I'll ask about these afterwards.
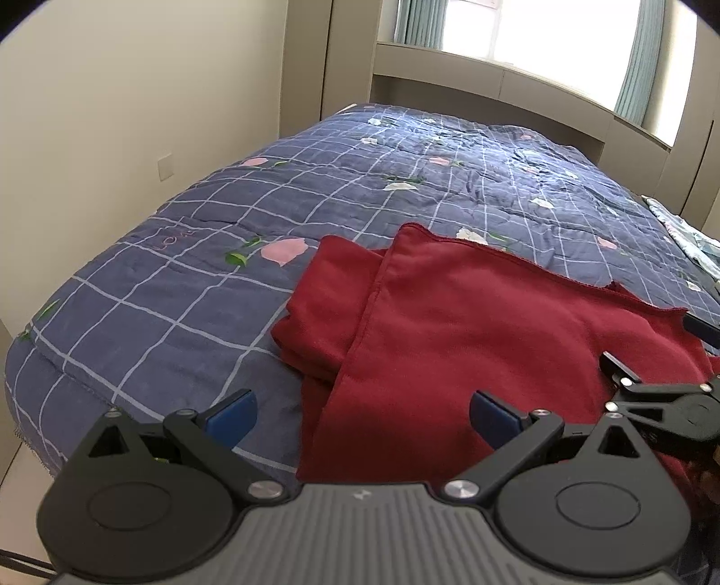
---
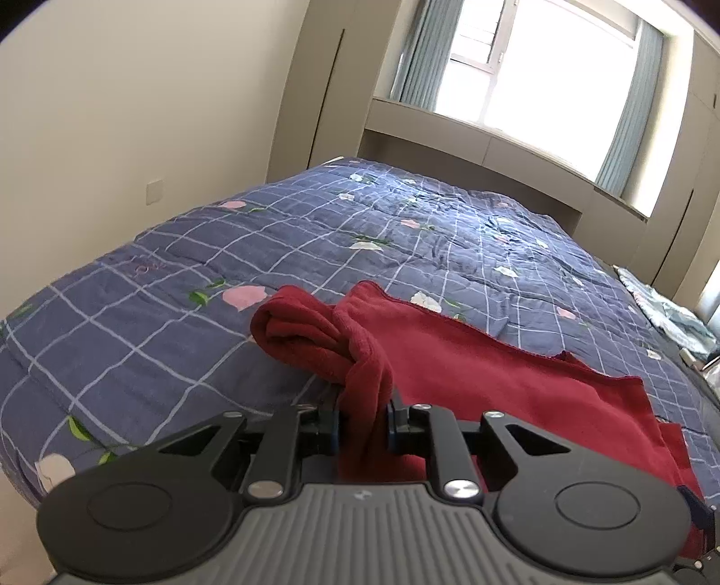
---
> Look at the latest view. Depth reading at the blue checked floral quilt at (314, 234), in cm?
49.4 centimetres
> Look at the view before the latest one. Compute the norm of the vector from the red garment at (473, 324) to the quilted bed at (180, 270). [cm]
25.3 centimetres
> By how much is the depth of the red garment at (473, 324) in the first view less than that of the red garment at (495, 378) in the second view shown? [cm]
4.9 centimetres
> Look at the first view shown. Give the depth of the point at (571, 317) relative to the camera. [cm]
25.9 centimetres
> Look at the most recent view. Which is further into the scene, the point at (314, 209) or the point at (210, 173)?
the point at (210, 173)
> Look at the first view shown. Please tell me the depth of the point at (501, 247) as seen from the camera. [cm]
36.5 centimetres
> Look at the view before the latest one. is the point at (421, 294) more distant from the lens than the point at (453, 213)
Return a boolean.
false
